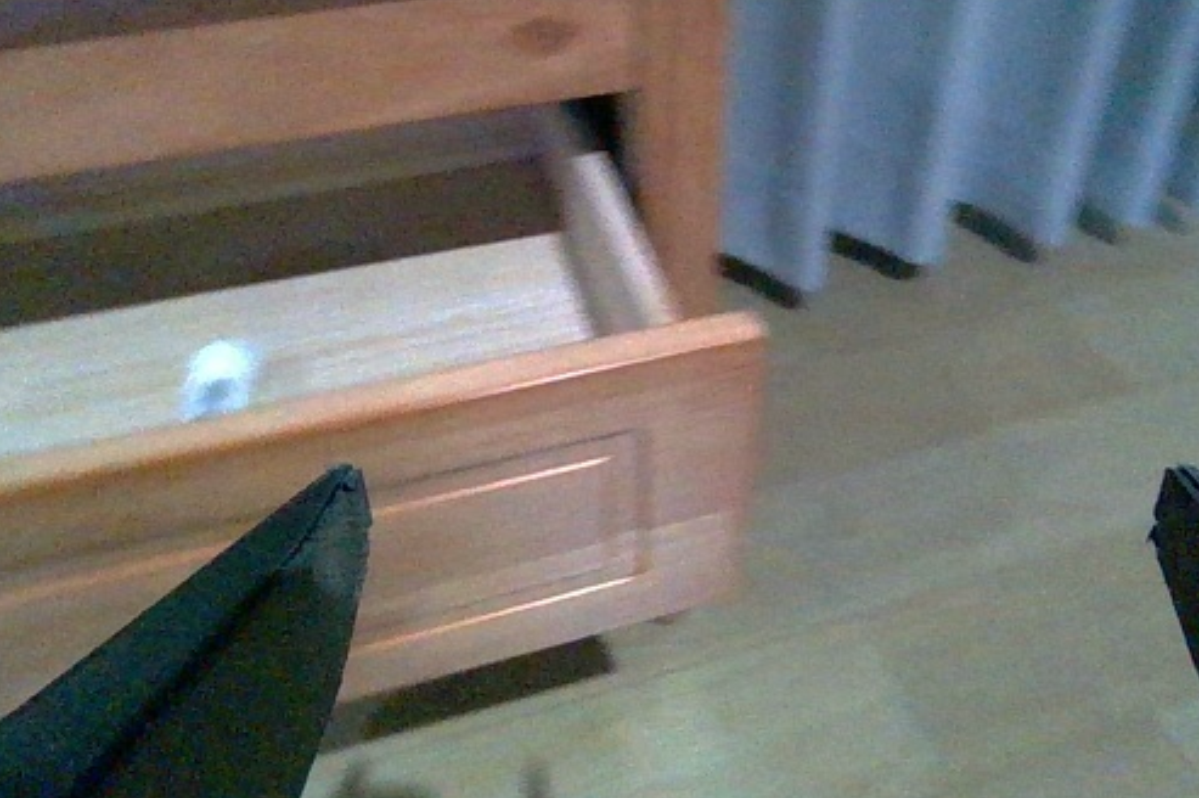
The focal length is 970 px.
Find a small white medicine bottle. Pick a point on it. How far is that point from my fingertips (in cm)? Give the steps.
Where the fingertips would meet: pixel (752, 504), depth ≈ 10.0 cm
Small white medicine bottle: pixel (217, 380), depth ≈ 42.1 cm
Ahead = object depth − fingertip depth = 42.1 − 10.0 = 32.1 cm
Right of the fingertips ≈ -20.8 cm
Down from the fingertips ≈ 1.9 cm
Straight-line distance = √(ahead² + right² + down²) = √(32.1² + (-20.8)² + 1.9²) = 38.3 cm
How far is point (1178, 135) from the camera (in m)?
1.038
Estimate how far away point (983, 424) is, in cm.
83.2
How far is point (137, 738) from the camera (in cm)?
6.4
